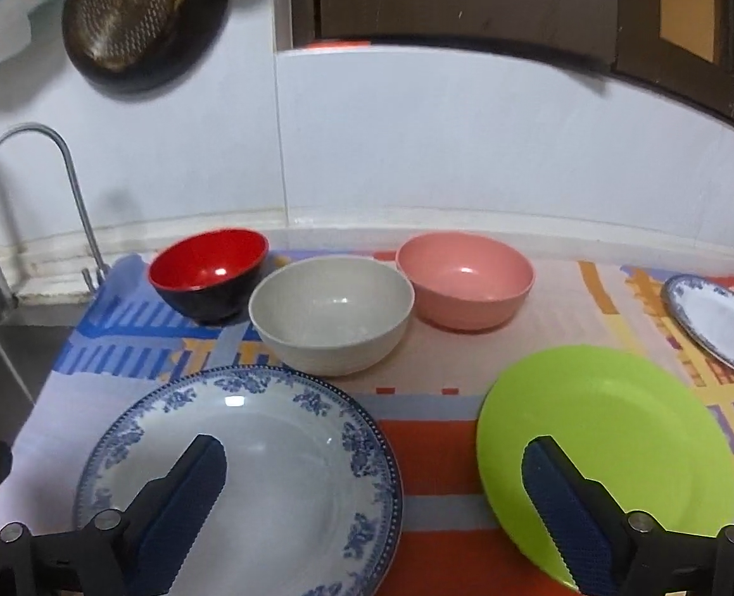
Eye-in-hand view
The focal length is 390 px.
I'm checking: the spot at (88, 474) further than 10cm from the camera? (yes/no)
yes

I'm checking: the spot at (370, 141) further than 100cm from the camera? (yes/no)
no

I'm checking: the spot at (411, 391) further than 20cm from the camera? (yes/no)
yes

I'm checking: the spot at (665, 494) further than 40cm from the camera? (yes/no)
no

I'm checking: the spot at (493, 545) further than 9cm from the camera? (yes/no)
yes

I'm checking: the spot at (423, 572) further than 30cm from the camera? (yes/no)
no

